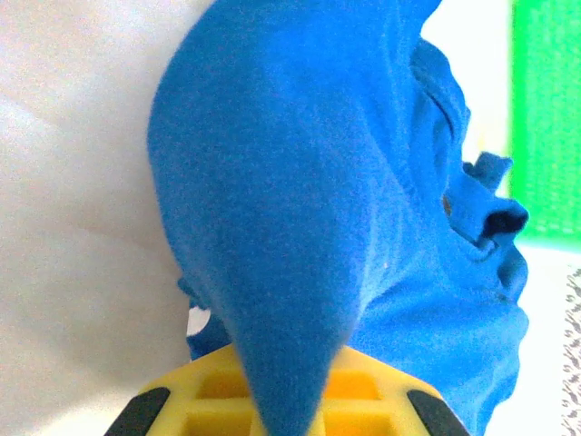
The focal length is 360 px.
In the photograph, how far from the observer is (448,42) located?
0.262 meters

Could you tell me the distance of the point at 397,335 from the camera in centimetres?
15.4

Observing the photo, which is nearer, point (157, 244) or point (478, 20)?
point (157, 244)

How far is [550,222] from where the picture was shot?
389 millimetres

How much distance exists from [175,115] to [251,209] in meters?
0.037

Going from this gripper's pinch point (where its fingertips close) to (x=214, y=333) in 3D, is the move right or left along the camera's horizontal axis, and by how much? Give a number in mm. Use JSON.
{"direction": "left", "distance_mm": 21}

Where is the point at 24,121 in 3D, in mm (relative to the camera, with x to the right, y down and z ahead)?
(-57, -22, 78)

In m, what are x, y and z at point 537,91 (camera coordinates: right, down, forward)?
(0.281, -0.144, 0.392)

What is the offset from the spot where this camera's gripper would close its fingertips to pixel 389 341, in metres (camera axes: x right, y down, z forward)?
(0.044, 0.016, 0.057)

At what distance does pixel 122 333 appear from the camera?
9.5cm

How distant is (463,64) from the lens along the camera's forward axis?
286mm

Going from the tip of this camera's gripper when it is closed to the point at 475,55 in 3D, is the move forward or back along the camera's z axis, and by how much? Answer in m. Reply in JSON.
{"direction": "forward", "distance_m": 0.216}

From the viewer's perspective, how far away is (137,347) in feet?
0.322

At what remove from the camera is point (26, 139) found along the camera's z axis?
78 mm

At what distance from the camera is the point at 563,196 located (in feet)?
1.246

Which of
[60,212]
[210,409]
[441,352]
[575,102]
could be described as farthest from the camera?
[575,102]

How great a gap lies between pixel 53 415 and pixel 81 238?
0.042m

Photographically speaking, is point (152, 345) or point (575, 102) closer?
point (152, 345)

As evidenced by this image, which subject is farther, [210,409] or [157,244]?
[157,244]

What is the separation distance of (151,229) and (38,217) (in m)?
0.027

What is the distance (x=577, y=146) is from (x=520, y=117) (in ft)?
0.213

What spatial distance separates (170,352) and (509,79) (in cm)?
46.5

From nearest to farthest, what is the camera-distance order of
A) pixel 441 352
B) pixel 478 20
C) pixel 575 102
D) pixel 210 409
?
pixel 210 409, pixel 441 352, pixel 478 20, pixel 575 102

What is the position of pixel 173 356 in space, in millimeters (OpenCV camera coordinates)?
(-33, 41, 106)

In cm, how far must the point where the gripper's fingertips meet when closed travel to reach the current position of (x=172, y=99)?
7.4

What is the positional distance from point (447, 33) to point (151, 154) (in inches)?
9.99

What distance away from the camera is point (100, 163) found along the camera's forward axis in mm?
90
